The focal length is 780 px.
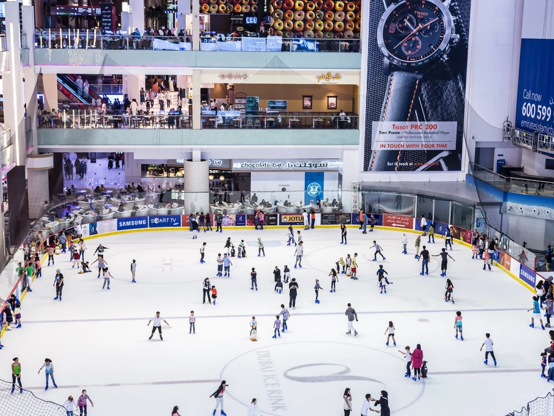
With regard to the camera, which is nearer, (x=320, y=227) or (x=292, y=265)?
(x=292, y=265)

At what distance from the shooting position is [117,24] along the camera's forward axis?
203ft

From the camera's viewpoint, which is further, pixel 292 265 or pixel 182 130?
pixel 182 130

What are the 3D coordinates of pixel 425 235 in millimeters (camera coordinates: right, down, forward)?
(7258, 1329, 37982)

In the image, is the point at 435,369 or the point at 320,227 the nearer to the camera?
the point at 435,369

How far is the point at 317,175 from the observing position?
4370 centimetres

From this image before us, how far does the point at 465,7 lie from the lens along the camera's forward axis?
4167 cm

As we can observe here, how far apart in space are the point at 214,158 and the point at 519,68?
1751 cm

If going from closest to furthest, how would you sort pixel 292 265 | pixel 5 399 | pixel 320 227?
pixel 5 399, pixel 292 265, pixel 320 227

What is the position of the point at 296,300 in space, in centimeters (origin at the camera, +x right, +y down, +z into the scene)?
(70, 330, 2771)

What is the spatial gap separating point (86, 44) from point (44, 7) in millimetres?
22814

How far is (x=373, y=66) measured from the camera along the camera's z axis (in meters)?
41.5

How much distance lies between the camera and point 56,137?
39316mm

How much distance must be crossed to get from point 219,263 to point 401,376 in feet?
36.0

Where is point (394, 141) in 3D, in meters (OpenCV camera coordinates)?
(6.44, -3.64, 42.68)

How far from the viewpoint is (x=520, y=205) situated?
3771 centimetres

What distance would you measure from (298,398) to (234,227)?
19535 millimetres

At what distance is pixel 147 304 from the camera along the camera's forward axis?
27.1 metres

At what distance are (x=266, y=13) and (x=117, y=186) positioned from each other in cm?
1405

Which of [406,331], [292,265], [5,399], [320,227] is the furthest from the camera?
[320,227]

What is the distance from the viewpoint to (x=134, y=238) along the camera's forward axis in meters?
36.9

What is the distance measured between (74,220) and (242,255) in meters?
8.66

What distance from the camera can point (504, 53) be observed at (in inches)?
1682
